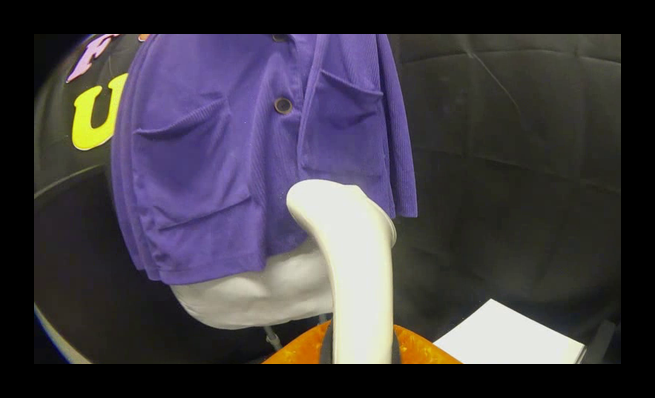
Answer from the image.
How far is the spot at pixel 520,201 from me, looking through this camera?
about 18.7 inches
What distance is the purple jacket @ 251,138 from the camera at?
about 10.1 inches
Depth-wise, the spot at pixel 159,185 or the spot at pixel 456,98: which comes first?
the spot at pixel 159,185
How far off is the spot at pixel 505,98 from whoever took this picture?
about 17.5 inches
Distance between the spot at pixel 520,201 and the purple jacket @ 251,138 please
about 24.2 inches
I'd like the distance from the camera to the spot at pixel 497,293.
about 21.9 inches
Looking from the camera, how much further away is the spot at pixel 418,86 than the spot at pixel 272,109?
about 16.9 inches
